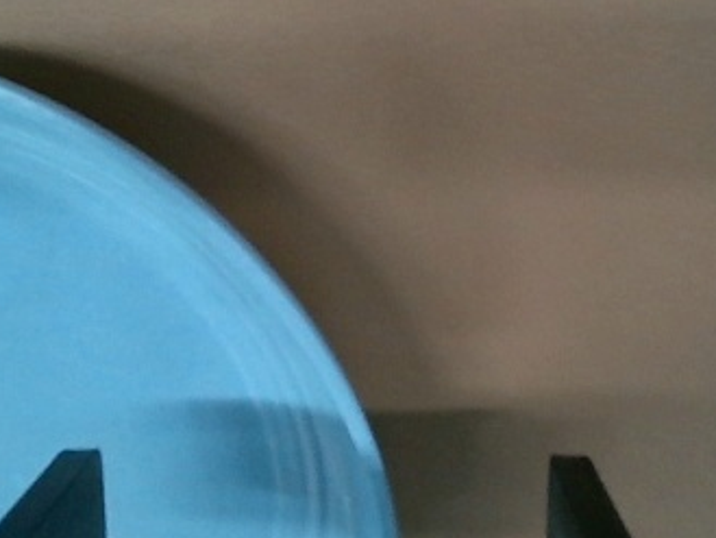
- How much larger is the depth of point (x=225, y=401) than that of point (x=697, y=57), in meters? Format: JSON
- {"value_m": 0.031}
- Check whether the distance from the camera to point (x=214, y=380) exceeds 0.4 m. Format: JSON
- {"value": false}
- From this vantage point, how far off is point (x=505, y=25), in meters? Format: JSON
- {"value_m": 0.140}
- Can you tell how far point (x=336, y=319) is from the camera, in meters? Format: JSON
- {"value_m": 0.167}
- Based on this photo, what's the distance between point (x=697, y=57) and point (x=505, y=25), in meters? Format: JSON
- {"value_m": 0.033}
- Straight-line distance, point (x=590, y=430) to point (x=214, y=380), in meters? Format: JSON
- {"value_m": 0.075}
- Depth estimate for point (x=590, y=430), please. Report lengths in meters. Format: JSON
- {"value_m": 0.171}
